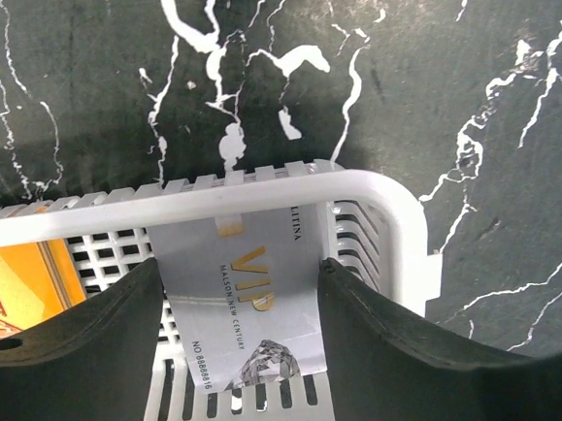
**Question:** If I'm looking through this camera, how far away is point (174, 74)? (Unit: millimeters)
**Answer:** 128 mm

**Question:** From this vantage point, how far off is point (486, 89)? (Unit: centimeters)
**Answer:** 13.8 cm

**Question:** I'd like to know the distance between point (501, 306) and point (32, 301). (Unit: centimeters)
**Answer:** 18.3 cm

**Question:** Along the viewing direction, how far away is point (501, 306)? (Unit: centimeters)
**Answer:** 17.8 cm

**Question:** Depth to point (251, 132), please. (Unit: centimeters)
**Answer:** 13.8 cm

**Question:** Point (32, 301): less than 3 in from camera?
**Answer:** No

